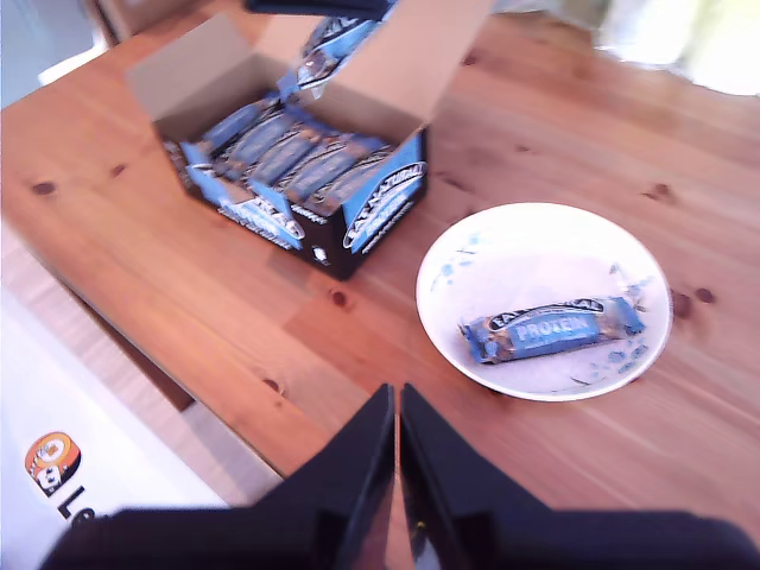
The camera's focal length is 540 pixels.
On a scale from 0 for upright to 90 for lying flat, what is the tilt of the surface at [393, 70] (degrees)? 60
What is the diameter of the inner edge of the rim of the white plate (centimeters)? 18
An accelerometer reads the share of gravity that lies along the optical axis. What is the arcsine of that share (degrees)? 52
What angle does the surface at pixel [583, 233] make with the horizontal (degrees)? 51
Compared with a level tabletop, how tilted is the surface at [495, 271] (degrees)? 6
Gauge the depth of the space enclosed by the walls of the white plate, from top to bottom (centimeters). 3
